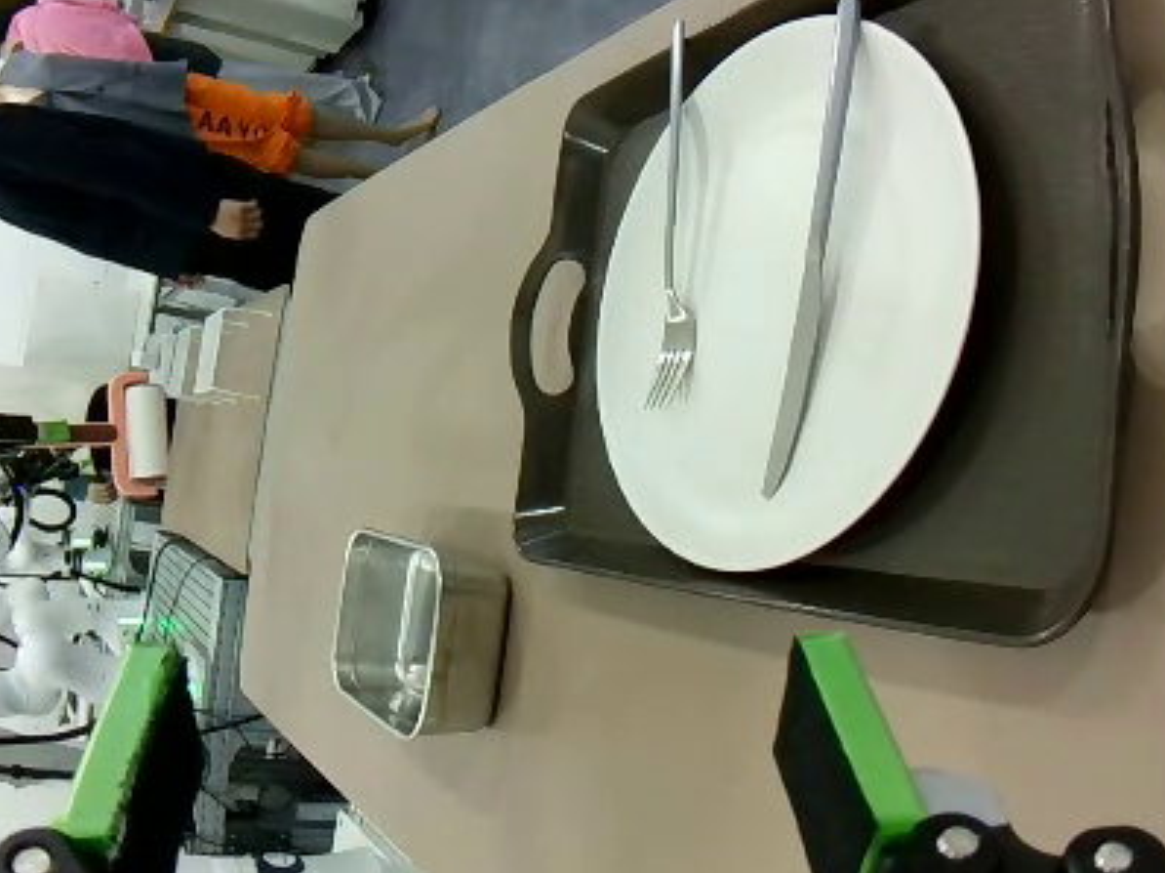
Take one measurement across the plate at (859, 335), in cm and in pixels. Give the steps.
Real size ≈ 25.3 cm
Edge pixels: (716, 570), (856, 20)
Size in pixels = sqrt((856 - 716)^2 + (570 - 20)^2) = 568 px
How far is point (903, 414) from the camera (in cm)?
39.1
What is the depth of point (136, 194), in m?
2.26
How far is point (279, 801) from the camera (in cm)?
254.2
